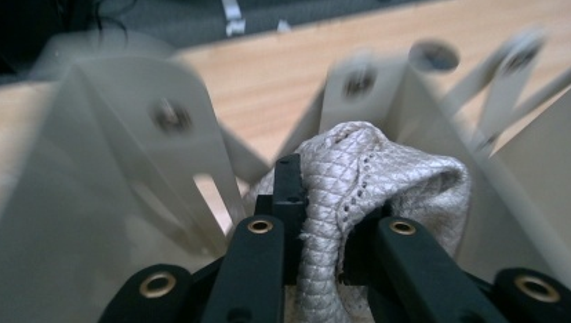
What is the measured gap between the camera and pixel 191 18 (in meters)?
1.348

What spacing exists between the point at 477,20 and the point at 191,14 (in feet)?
4.340

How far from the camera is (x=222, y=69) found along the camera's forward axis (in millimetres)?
296

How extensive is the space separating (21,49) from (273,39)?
3.844ft

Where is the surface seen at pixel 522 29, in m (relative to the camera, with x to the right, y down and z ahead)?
(0.257, -0.143, 0.324)

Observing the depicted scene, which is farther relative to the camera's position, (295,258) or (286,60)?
(286,60)

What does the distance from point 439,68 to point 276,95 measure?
16.4cm

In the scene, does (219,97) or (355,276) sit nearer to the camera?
(355,276)

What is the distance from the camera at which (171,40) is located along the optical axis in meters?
1.273

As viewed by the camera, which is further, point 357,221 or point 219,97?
point 219,97

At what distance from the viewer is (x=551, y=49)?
0.308 metres

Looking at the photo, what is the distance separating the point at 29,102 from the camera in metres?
0.276

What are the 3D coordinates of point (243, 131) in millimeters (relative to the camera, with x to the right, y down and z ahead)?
(-36, -26, 258)

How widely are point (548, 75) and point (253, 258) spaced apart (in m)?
0.361

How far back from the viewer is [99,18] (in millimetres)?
1348

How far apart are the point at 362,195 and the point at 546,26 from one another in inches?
15.34

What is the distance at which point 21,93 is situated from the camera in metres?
0.282

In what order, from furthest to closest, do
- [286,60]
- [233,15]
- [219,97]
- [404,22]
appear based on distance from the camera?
[233,15]
[404,22]
[286,60]
[219,97]

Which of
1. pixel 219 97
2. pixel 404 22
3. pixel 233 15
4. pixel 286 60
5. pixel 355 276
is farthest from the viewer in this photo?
pixel 233 15

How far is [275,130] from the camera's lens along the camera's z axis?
25.8cm

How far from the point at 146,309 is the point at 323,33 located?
325mm

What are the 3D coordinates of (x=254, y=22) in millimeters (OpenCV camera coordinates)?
(-137, -610, 1311)

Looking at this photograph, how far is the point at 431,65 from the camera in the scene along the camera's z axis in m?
0.298
